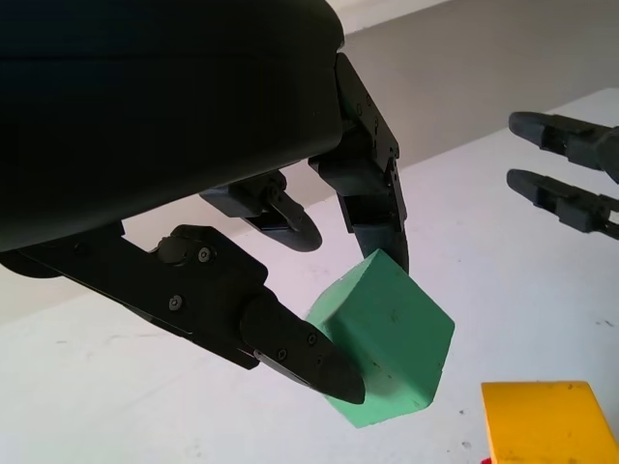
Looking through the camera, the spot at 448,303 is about 35.3 cm away.
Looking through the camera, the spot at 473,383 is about 28.7 cm away.
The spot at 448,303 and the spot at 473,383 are 8.2 cm apart.
